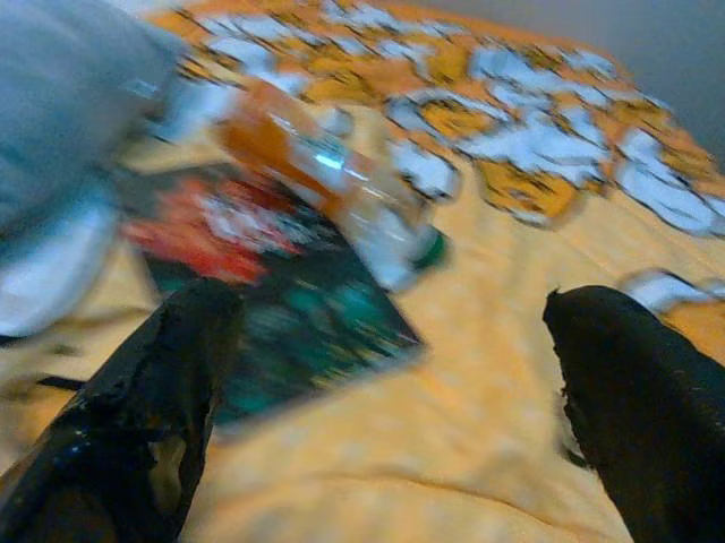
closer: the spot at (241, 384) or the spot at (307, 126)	spot at (241, 384)
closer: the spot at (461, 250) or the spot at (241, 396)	spot at (241, 396)
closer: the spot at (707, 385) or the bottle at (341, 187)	spot at (707, 385)
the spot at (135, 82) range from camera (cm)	33.3
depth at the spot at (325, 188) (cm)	32.8
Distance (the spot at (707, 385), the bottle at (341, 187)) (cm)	28.4
